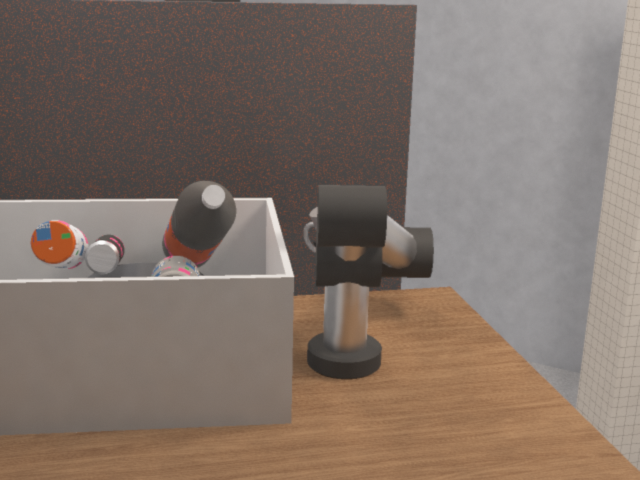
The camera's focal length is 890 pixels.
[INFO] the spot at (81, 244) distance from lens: 4.5 feet
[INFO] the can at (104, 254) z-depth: 4.6 feet
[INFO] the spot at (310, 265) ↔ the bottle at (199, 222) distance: 2.7 feet
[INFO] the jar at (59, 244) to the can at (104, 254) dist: 0.3 feet
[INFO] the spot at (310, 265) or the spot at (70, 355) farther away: the spot at (310, 265)
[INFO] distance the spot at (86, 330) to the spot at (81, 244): 0.8 feet
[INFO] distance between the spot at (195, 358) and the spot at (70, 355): 0.5 feet
